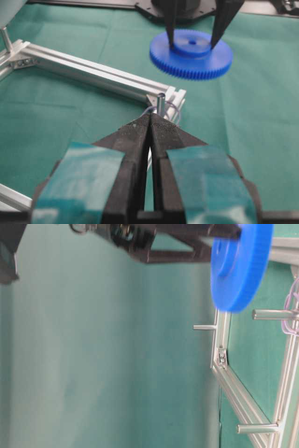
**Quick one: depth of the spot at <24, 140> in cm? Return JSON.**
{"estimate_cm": 36.0}

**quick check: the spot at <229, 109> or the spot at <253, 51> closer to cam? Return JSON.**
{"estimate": "spot at <229, 109>"}

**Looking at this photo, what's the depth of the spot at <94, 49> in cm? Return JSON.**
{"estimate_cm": 49.5}

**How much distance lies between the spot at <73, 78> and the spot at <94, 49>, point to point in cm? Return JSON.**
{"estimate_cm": 8.4}

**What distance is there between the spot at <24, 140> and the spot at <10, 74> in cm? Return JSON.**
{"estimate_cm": 13.3}

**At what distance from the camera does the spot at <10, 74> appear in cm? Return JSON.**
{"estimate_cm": 44.2}

